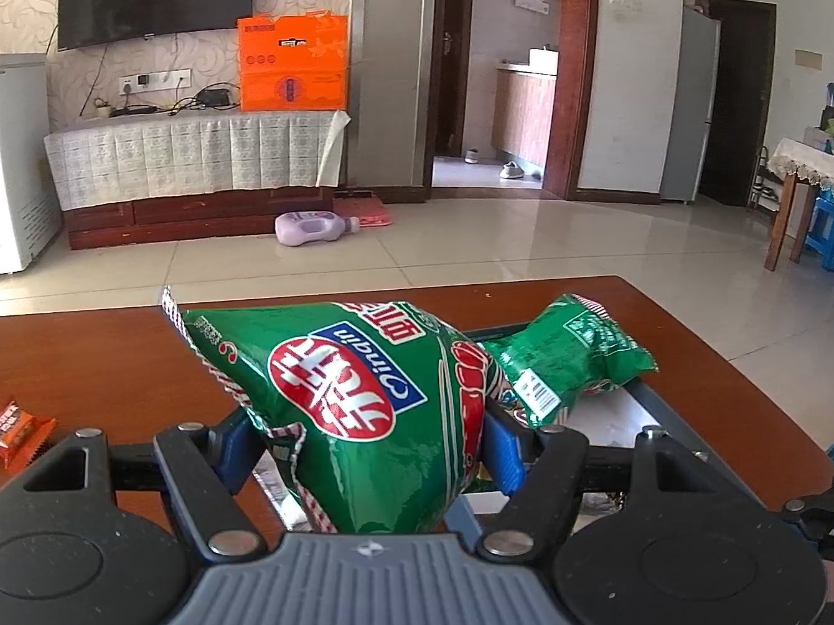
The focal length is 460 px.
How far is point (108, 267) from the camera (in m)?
1.513
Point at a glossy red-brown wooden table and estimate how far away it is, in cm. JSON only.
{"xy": [32, 361], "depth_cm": 33.6}
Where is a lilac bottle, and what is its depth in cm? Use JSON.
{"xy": [315, 228], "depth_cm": 171.2}
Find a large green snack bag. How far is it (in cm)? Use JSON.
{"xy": [368, 404], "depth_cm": 10.3}
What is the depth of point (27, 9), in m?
1.377
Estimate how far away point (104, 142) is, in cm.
148.0
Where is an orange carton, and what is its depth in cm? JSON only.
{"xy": [293, 62], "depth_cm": 151.5}
